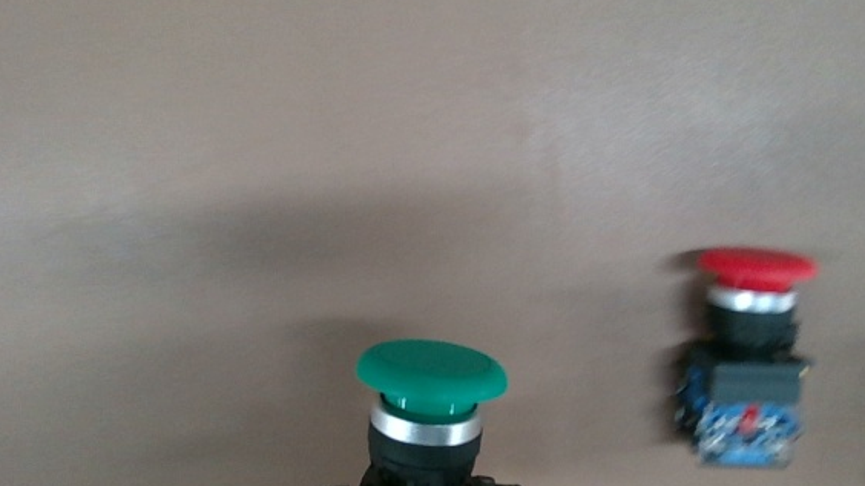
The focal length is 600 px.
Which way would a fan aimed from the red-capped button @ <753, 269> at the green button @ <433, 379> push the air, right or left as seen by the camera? left
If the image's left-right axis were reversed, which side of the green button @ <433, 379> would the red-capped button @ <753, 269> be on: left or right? left
